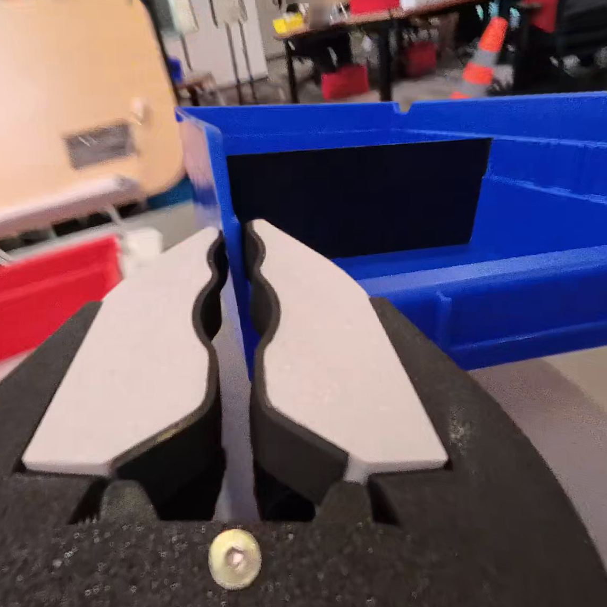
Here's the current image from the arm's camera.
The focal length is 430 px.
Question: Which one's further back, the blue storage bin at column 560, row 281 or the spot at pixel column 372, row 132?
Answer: The spot at pixel column 372, row 132.

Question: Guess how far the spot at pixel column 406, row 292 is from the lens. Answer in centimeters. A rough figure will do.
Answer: 14 centimeters.

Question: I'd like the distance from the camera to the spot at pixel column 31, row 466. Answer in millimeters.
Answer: 60 millimeters.

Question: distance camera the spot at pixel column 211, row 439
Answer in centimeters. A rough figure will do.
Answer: 8 centimeters.

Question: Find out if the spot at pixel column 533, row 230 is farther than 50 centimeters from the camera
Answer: Nope.

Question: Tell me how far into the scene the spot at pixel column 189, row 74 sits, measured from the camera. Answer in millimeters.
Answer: 2218 millimeters.

